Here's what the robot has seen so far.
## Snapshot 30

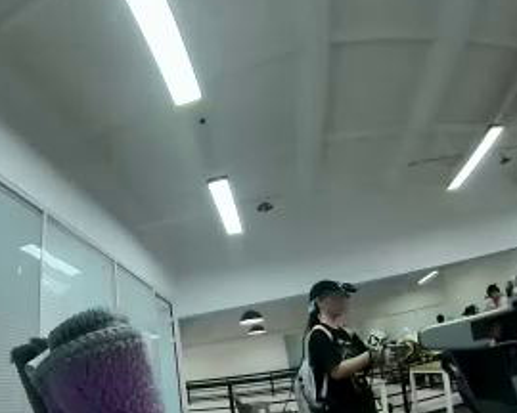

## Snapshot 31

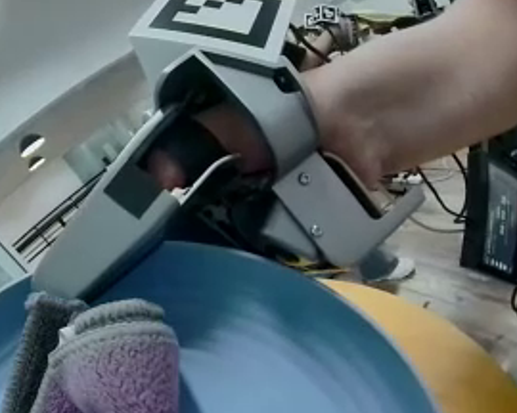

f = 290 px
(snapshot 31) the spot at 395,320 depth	0.44 metres
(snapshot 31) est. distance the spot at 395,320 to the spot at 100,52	4.33 metres
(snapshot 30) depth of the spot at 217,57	2.85 metres
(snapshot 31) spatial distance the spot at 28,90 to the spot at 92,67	0.90 metres
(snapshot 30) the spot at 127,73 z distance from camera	2.53 metres
